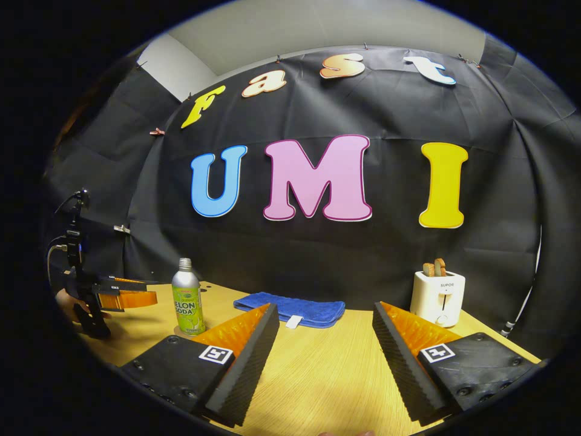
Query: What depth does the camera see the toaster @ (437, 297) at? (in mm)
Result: It's 342 millimetres away.
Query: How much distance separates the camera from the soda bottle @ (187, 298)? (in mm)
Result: Approximately 357 millimetres.
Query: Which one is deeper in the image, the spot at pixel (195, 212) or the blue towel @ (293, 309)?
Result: I think the spot at pixel (195, 212).
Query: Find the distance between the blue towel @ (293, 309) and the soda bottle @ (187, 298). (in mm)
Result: Roughly 365 millimetres.
